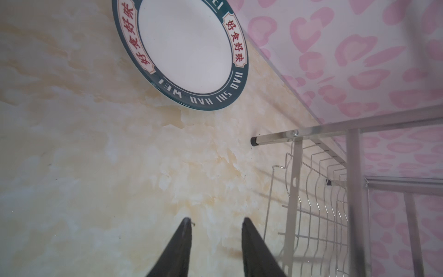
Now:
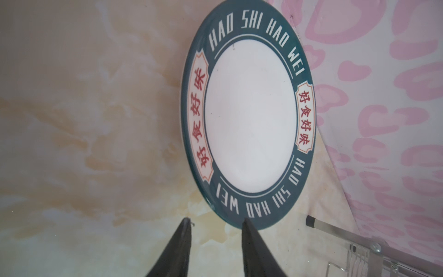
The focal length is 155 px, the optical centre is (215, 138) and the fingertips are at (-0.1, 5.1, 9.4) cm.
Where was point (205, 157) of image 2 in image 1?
[146, 61]
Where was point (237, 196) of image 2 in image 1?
[182, 91]
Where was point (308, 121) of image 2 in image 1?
[239, 43]
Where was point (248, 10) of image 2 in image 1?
out of view
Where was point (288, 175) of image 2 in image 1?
[229, 84]
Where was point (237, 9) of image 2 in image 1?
out of view
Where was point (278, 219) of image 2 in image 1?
[219, 107]
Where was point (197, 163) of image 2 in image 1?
[137, 60]
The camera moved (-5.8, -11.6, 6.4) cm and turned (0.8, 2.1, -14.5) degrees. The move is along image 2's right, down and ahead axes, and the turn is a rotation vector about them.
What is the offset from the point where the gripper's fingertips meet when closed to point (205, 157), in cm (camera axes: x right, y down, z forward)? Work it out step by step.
Match in image 1: (146, 61)
Lens distortion: small
Corrected for the turn = (146, 61) rotated by (-0.8, -2.1, 14.5) degrees = (161, 47)
Parallax in y = 47 − 157 = -110 px
Pixels from centre = 47 − 138 = -91 px
Depth = (focal length × move down − pixels from centre × move ahead) / parallax = (155 × (-11.6) − (-91) × 6.4) / (-110) = (-1798 − (-582.4)) / (-110) = -1215.6 / (-110) = 11.1 cm
Right of the camera = (x − centre x) × depth / focal length = (205 − 215) × 11.1 / 155 = -0.7 cm
Down from the camera = (y − centre y) × depth / focal length = (157 − 138) × 11.1 / 155 = 1.4 cm
From the fingertips = (right, down, depth) − fingertips = (-0.7, 1.4, 11.1) − (-0.1, 5.1, 9.4) = (-0.6, -3.7, 1.7) cm
Between the fingers? no
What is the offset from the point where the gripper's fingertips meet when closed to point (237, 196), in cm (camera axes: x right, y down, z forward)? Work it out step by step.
Match in image 1: (182, 91)
Lens distortion: small
Corrected for the turn = (182, 91) rotated by (-0.8, -2.1, 14.5) degrees = (189, 86)
Parallax in y = 86 − 196 = -110 px
Pixels from centre = 86 − 138 = -52 px
Depth = (focal length × move down − pixels from centre × move ahead) / parallax = (155 × (-11.6) − (-52) × 6.4) / (-110) = (-1798 − (-332.8)) / (-110) = -1465.2 / (-110) = 13.3 cm
Right of the camera ≈ 1.9 cm
Down from the camera ≈ 4.7 cm
From the fingertips = (right, down, depth) − fingertips = (1.9, 4.7, 13.3) − (-0.1, 5.1, 9.4) = (2.0, -0.4, 3.9) cm
Between the fingers? no
